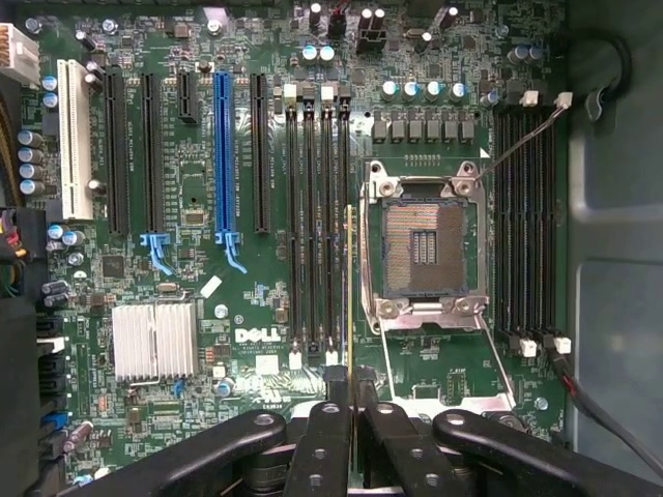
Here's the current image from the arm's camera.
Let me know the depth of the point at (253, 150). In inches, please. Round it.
Maybe 9 in.
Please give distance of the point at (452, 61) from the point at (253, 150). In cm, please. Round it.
The distance is about 13 cm.
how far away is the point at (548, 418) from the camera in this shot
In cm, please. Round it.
26 cm or so.
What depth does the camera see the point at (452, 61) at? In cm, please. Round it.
About 24 cm from the camera.
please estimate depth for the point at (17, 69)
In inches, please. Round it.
I'd say 8 in.
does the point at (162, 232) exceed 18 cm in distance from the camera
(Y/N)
Y
